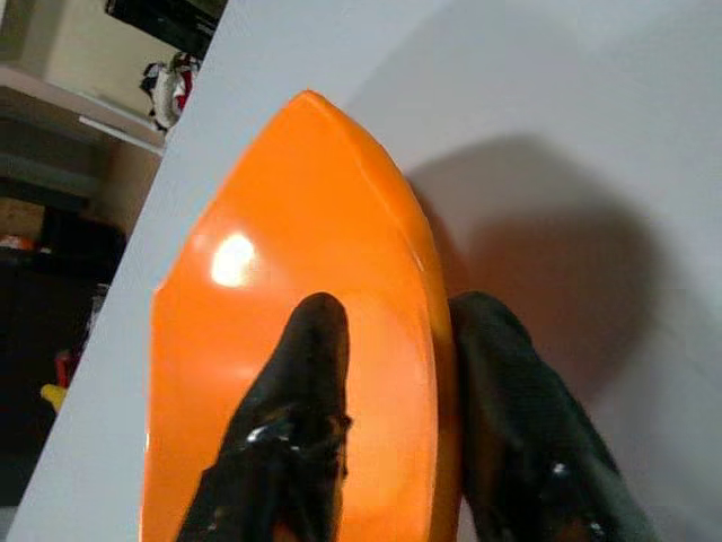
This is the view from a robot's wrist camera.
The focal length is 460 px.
Query: Along the viewing direction, how far away is the surface at (641, 320) (centimeters)?
Result: 10.2 cm
Query: Please determine whether the surface at (660, 106) is closer to the camera than the surface at (201, 368).
Result: yes
Query: depth from camera for the surface at (495, 393)
Give it in centimeters.
Result: 6.8 cm
Query: depth from camera for the surface at (196, 398)
Give it in centimeters.
Result: 21.6 cm
Query: Estimate depth: the surface at (470, 470). Give it in centimeters.
Result: 6.9 cm
Query: If you stretched a string from the surface at (179, 428) straight to the surface at (495, 393), how long would it be (centimeters)?
Result: 18.6 cm
Query: Please determine how far apart the surface at (201, 368) and the surface at (641, 320) are. Give it in centimeters.
Result: 18.5 cm
